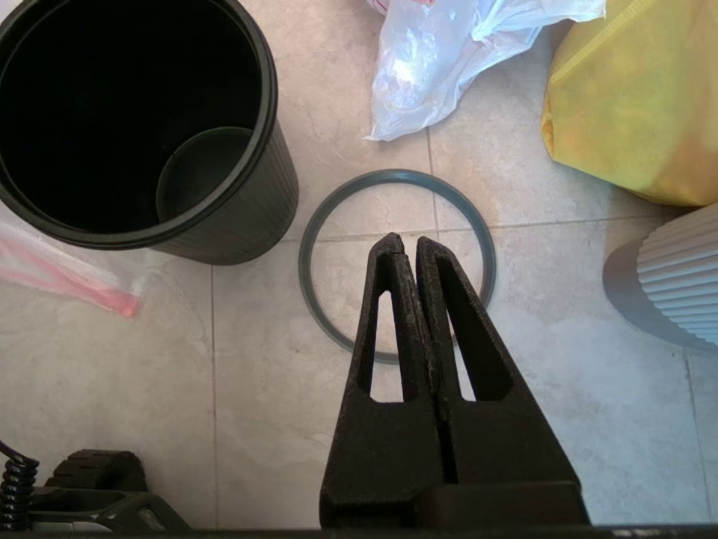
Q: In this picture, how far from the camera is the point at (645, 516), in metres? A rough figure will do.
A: 0.57
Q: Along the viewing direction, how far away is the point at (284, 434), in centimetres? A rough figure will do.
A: 61
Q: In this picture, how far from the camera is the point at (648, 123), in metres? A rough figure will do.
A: 0.49
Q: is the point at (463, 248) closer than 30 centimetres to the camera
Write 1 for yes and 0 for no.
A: 0
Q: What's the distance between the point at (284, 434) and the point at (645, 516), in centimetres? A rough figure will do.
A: 46
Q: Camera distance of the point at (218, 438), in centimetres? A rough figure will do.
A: 62
